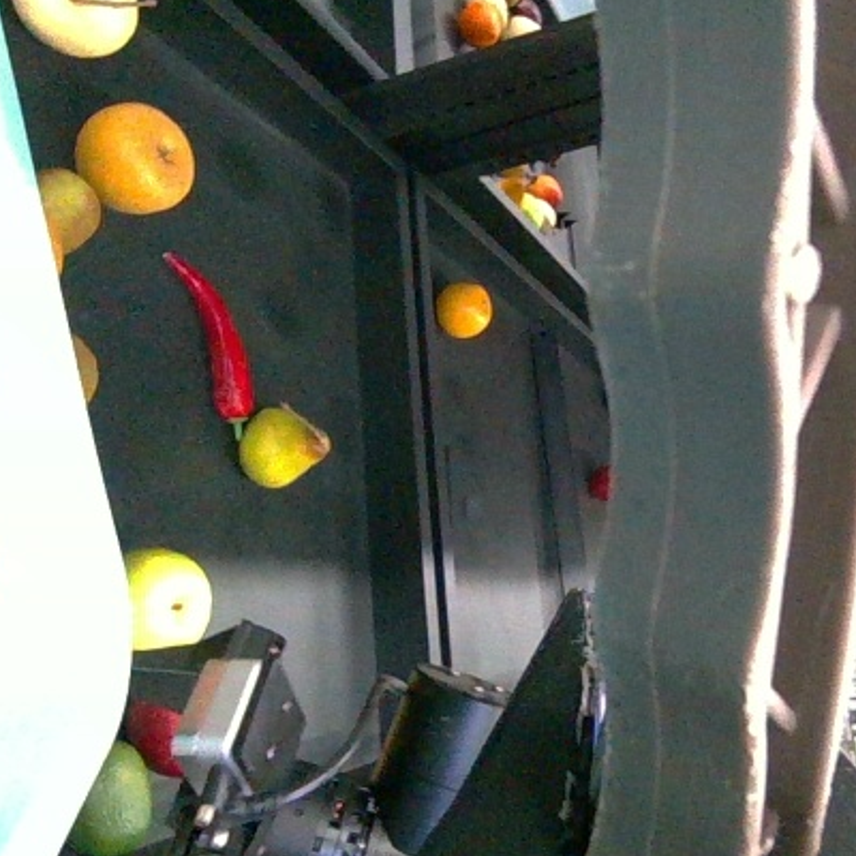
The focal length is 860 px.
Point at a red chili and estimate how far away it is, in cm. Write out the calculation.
Position in the image: (230, 369)
Edge pixels: (190, 263), (245, 420)
Apparent span = √((245 − 190)² + (420 − 263)²) = 166 px
Real span ≈ 14.1 cm
Distance from the camera = focal length × real span / apparent span = 860 × 14.1 / 166 = 73.0 cm
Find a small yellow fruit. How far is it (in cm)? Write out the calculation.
Position in the image: (279, 448)
Edge pixels: (248, 477), (304, 421)
Apparent span = √((304 − 248)² + (477 − 421)²) = 79 px
Real span ≈ 6.9 cm
Distance from the camera = focal length × real span / apparent span = 860 × 6.9 / 79 = 75.1 cm
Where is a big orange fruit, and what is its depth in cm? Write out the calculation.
Position in the image: (135, 155)
Edge pixels: (134, 103), (134, 212)
Apparent span = 212 − 103 = 109 px
Real span ≈ 8.1 cm
Distance from the camera = focal length × real span / apparent span = 860 × 8.1 / 109 = 63.9 cm
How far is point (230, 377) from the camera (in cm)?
73.2
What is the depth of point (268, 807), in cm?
35.0
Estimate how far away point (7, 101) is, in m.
0.206
